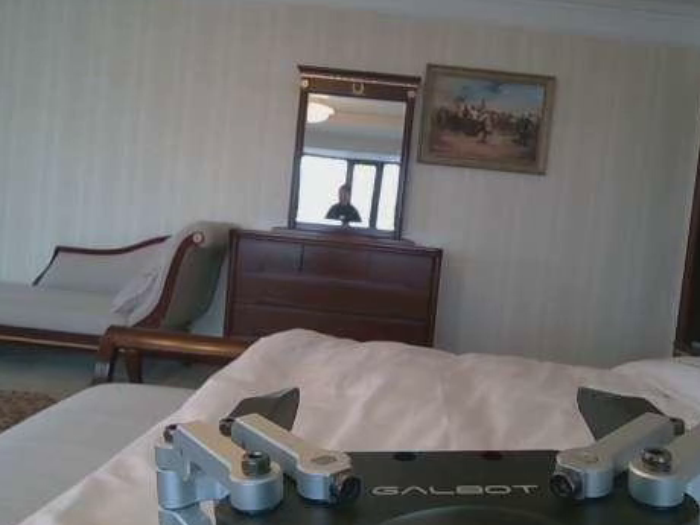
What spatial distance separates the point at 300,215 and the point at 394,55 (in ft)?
3.680

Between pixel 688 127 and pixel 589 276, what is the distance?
1103mm

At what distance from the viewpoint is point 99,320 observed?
3072mm

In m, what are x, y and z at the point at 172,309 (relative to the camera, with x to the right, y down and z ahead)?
(-0.885, 0.238, 3.115)

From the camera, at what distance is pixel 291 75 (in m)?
3.662

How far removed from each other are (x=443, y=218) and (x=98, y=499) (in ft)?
10.283

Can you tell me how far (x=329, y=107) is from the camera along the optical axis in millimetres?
3645

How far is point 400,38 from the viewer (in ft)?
11.836

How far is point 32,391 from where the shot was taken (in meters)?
2.892

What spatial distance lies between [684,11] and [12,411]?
4137 mm

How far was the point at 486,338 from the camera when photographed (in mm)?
3672

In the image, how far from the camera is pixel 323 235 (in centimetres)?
327.6

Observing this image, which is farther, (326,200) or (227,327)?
(326,200)

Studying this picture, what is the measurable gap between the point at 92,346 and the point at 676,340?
3.306m

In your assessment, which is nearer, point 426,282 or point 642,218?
point 426,282

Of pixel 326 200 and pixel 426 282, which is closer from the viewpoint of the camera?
pixel 426 282

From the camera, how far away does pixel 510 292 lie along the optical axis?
364.4 centimetres

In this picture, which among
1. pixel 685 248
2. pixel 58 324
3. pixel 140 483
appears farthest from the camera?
pixel 685 248

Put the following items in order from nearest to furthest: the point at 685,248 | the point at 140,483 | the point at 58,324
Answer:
the point at 140,483 → the point at 58,324 → the point at 685,248

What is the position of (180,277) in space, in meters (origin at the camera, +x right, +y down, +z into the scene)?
(-0.836, 0.076, 3.073)

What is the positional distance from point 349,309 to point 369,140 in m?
1.070

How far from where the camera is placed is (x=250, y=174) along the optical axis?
3.709 meters

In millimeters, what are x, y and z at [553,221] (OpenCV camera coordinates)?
(1251, -252, 3601)
